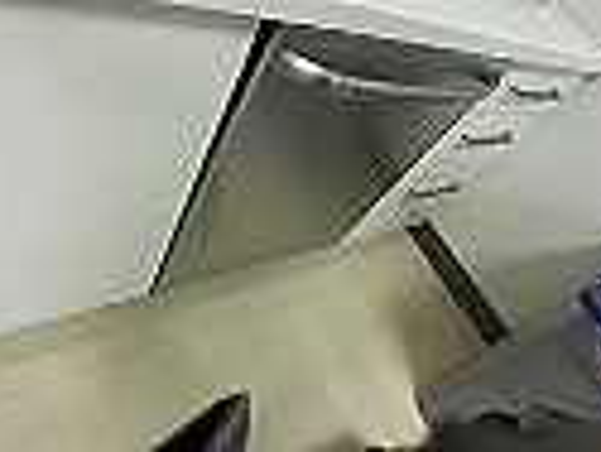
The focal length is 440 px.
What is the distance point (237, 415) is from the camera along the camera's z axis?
0.108 metres

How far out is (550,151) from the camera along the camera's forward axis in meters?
1.313

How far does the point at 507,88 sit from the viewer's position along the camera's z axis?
1011 mm

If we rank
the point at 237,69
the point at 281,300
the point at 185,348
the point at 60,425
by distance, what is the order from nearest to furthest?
the point at 237,69
the point at 60,425
the point at 185,348
the point at 281,300

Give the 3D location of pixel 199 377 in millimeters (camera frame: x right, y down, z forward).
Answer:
(-248, 373, 1077)

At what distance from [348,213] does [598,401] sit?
702 millimetres

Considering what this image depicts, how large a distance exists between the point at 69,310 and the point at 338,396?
0.727 m

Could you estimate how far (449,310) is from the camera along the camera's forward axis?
163.0 centimetres

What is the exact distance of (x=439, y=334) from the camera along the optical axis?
1.535m

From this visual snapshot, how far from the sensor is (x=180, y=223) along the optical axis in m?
0.876

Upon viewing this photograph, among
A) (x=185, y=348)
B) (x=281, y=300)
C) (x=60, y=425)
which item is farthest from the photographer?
(x=281, y=300)

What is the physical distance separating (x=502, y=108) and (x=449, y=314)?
2.683ft

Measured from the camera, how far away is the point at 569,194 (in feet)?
4.245

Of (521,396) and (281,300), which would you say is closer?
(521,396)

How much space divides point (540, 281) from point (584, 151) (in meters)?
0.429

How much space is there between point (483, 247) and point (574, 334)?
2.215 feet

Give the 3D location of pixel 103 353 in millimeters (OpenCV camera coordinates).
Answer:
(-454, 294, 1013)

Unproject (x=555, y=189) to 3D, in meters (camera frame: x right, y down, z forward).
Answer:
(0.779, -0.110, 1.322)

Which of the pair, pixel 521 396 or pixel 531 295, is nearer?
pixel 521 396

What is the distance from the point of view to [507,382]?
1.038 meters

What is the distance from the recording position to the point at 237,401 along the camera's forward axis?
4.43 inches

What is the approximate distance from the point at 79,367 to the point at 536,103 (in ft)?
4.334

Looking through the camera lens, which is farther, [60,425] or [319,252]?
[319,252]
